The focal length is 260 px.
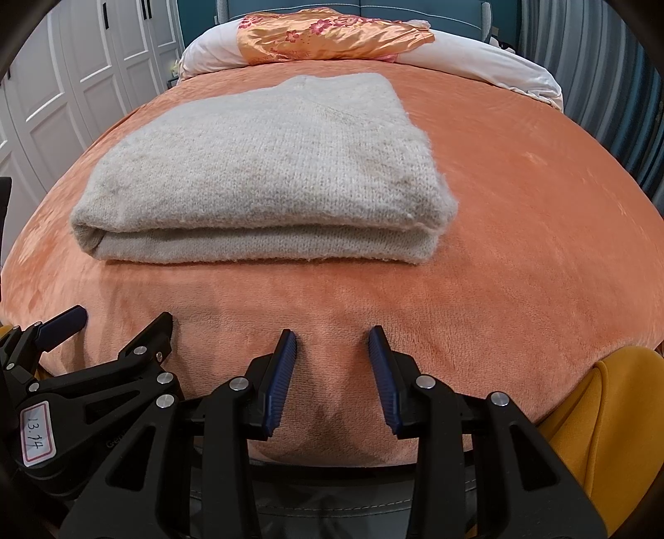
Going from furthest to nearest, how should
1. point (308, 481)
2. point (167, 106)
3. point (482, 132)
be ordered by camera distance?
point (167, 106), point (482, 132), point (308, 481)

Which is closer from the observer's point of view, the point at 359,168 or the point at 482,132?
the point at 359,168

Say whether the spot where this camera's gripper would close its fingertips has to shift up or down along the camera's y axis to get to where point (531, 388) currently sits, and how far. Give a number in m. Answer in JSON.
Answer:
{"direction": "down", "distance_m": 0.025}

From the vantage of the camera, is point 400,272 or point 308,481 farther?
point 400,272

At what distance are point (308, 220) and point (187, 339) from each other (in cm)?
8.7

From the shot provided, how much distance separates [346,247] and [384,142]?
57mm

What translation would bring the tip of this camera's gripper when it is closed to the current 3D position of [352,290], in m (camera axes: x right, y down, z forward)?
(0.008, -0.026, 0.001)

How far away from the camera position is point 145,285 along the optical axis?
0.13 metres

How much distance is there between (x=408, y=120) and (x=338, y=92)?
0.243 feet

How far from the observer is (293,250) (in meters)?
0.13

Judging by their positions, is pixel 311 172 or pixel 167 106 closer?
pixel 311 172

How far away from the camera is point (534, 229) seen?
0.16 metres

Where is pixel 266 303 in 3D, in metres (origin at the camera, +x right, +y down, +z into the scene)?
(-0.034, 0.017, 0.127)

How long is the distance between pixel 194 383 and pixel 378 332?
90mm

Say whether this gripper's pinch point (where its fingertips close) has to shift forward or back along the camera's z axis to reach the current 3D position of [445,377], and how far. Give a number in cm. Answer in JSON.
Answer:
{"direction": "back", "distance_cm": 2.7}

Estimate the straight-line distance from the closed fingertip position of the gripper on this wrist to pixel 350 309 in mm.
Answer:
19

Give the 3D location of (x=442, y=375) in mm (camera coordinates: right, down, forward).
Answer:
(50, 48, 103)

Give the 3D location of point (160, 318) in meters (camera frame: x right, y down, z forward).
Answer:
(-0.090, 0.025, 0.110)

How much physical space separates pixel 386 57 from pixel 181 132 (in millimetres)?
864

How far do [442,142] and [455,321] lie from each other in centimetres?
20.7

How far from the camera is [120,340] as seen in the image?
0.11 metres

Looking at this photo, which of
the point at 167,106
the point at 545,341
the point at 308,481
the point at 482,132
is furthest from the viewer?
the point at 167,106

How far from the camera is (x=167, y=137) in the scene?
11.5 cm

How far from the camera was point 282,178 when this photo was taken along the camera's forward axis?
0.10m

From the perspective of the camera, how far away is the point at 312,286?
0.434 feet

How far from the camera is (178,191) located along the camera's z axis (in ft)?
0.35

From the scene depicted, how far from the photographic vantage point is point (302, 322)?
12.1cm
